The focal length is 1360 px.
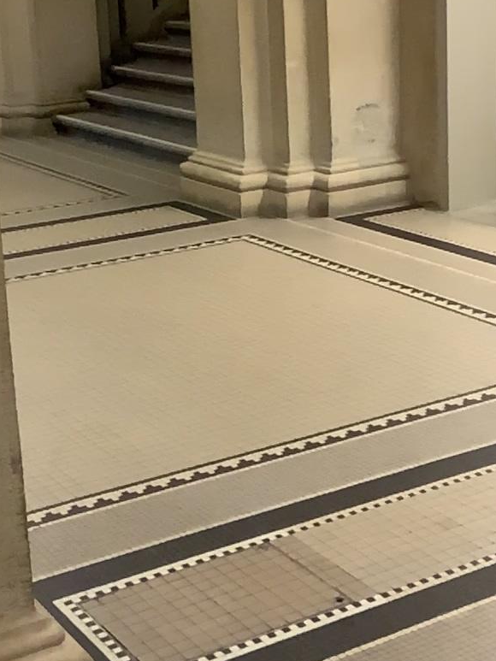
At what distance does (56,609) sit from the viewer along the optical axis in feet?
10.9

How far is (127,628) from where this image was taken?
3.22 metres

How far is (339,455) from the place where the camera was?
4164 mm

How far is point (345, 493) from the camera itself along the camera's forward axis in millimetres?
3888
